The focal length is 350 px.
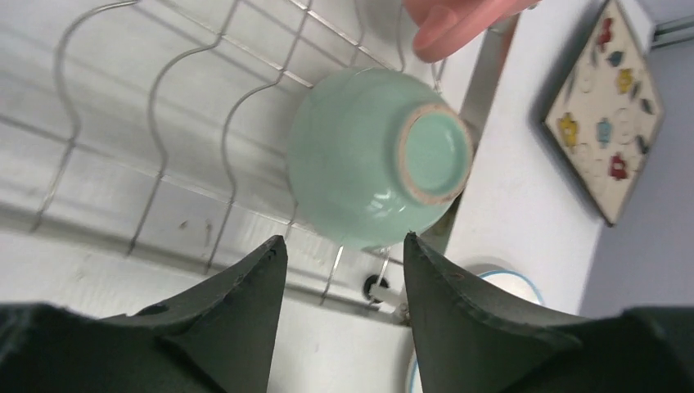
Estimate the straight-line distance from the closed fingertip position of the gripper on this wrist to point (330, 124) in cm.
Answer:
7.2

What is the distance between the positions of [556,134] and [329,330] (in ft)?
1.071

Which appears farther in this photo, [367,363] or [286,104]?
[367,363]

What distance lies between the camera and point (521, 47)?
38.1 cm

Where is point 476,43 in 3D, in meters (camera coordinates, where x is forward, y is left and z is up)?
(0.344, -0.126, 0.152)

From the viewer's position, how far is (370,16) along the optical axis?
28.7 centimetres

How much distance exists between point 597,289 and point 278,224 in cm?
48.6

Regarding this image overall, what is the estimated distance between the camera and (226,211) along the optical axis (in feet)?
0.795

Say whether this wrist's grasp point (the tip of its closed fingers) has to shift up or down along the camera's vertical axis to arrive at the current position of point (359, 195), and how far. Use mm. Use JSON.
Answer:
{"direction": "up", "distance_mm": 20}

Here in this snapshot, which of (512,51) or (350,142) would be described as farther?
(512,51)

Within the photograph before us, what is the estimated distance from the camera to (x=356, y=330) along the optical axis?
30.2 cm

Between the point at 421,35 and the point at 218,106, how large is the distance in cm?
14.1

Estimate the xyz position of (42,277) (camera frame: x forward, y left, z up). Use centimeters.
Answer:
(19.6, 17.1, -4.4)

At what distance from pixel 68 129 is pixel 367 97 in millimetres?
169

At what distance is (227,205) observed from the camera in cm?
24.3

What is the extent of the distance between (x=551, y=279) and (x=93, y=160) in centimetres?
48.2

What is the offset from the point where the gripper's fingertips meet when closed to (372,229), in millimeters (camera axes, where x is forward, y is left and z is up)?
(50, -15, 1)

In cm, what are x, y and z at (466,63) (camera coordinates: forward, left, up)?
(33.9, -11.5, 13.1)

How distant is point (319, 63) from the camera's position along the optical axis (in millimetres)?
269

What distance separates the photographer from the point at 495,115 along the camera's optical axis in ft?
1.206

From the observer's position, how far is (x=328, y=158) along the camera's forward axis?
19.1 centimetres

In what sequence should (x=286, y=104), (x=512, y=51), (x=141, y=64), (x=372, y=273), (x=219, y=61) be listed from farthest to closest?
(x=512, y=51)
(x=372, y=273)
(x=286, y=104)
(x=219, y=61)
(x=141, y=64)

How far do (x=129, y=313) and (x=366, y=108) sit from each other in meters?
0.190

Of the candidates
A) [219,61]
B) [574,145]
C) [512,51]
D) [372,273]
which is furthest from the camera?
[574,145]

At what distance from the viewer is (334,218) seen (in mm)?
202

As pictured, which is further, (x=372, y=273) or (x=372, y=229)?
(x=372, y=273)

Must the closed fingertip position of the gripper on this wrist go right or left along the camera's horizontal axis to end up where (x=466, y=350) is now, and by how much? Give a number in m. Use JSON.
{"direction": "right", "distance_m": 0.025}
